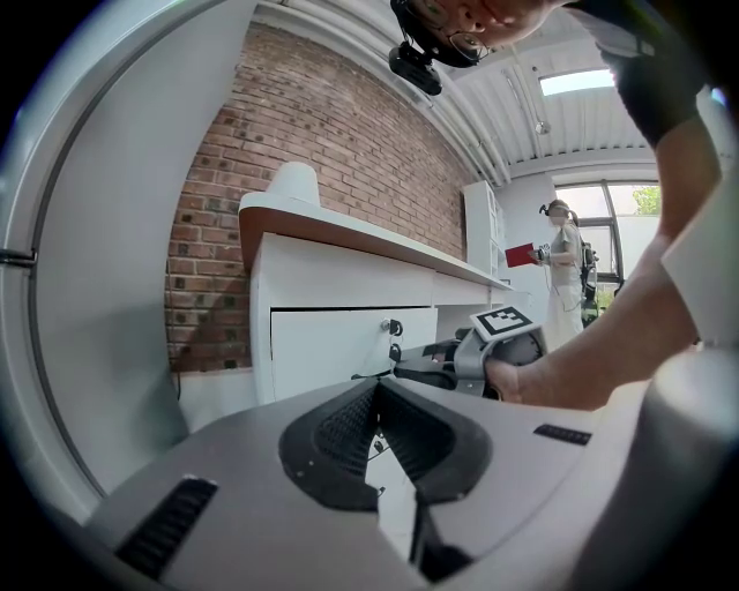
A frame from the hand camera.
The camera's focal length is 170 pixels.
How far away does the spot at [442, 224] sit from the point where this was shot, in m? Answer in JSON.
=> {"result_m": 1.425}
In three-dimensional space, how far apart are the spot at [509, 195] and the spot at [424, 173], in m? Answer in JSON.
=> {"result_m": 2.017}
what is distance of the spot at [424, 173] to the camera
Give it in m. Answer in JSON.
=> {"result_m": 1.244}
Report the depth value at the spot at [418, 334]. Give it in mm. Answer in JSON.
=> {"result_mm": 317}
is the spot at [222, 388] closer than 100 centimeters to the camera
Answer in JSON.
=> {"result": true}
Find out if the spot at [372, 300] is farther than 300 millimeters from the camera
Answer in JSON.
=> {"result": false}
